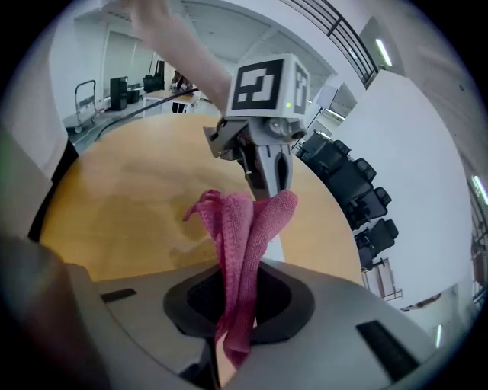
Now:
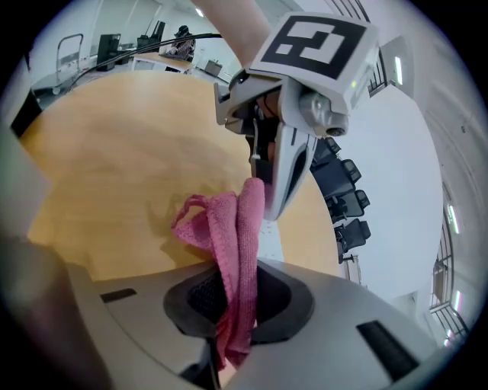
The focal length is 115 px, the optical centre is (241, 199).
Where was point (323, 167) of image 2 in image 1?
[337, 172]
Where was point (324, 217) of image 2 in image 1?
[339, 223]
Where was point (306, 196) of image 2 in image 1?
[315, 206]
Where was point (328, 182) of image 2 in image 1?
[344, 186]
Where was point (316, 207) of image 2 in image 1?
[329, 214]
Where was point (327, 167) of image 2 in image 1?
[340, 171]
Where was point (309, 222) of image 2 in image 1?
[321, 229]
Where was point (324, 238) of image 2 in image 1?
[340, 244]
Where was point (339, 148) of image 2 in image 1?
[349, 150]
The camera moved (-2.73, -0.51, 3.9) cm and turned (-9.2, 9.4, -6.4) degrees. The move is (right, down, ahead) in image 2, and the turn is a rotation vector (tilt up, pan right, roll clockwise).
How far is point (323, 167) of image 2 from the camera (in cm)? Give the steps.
Match in image 1: (337, 172)
Lens distortion: too large to triangulate
Estimated depth ≈ 148.6 cm
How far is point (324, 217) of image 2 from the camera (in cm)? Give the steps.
Match in image 1: (339, 223)
Lens distortion: too large to triangulate
Estimated depth ≈ 44.3 cm
